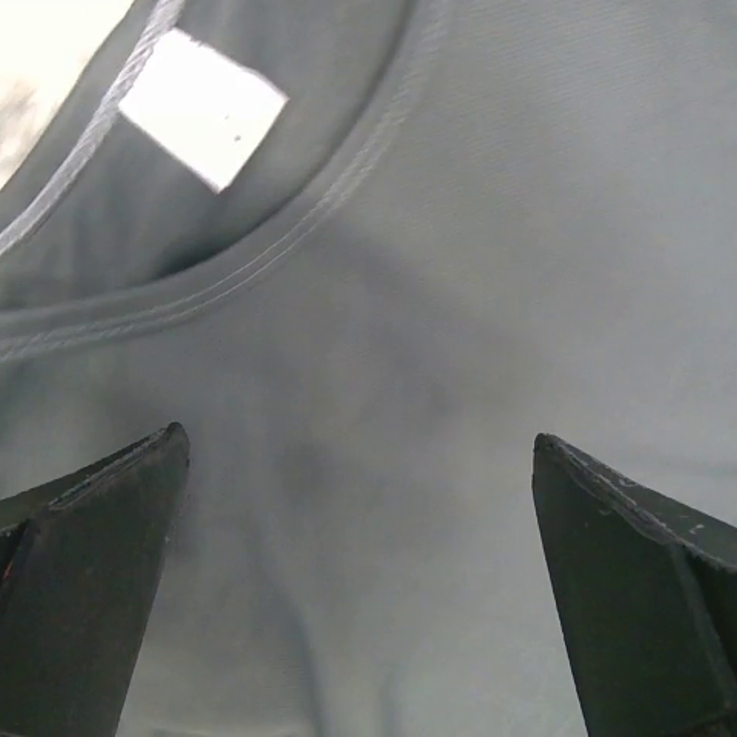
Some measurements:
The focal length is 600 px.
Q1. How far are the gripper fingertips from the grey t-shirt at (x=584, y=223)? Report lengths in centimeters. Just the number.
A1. 11.2

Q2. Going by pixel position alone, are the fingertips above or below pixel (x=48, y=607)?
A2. above

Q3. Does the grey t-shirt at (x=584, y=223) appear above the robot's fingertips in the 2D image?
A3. yes

